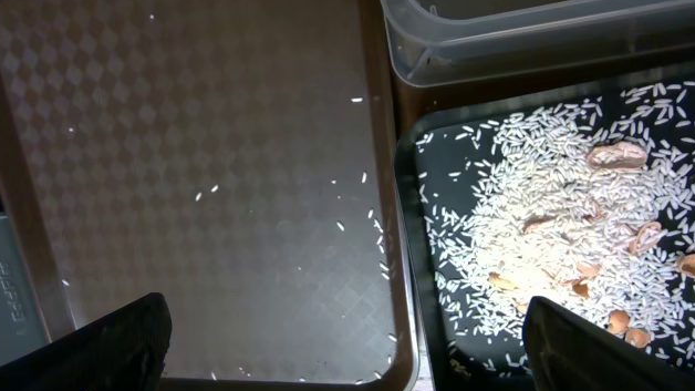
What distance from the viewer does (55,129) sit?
0.262m

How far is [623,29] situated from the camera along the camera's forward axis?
182mm

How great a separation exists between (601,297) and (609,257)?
0.081 feet

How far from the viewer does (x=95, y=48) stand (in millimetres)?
242

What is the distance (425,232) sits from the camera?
0.734ft

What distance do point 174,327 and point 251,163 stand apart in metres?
0.150

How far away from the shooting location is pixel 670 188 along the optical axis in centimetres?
19.2

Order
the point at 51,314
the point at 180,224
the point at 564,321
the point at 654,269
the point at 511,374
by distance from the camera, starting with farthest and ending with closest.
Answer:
the point at 51,314
the point at 180,224
the point at 511,374
the point at 654,269
the point at 564,321

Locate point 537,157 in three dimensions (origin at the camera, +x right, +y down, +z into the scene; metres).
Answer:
(0.106, -0.021, 0.202)

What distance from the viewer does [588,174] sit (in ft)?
0.648

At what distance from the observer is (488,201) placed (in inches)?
8.34

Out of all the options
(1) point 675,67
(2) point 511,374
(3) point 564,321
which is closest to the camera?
(3) point 564,321

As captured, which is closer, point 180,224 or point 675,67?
point 675,67

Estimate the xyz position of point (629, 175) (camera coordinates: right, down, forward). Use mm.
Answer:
(152, -11, 194)

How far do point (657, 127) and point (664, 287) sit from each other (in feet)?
0.294

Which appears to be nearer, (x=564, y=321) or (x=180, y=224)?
(x=564, y=321)

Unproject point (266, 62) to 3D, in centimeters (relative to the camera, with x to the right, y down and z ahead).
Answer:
(-5.0, -8.2, 22.1)

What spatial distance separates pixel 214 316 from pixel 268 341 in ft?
0.150

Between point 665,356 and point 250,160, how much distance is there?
277 mm

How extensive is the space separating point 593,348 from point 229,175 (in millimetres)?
218

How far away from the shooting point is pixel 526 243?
0.689 ft

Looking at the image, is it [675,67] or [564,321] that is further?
[675,67]

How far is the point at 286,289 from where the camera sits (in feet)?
0.826
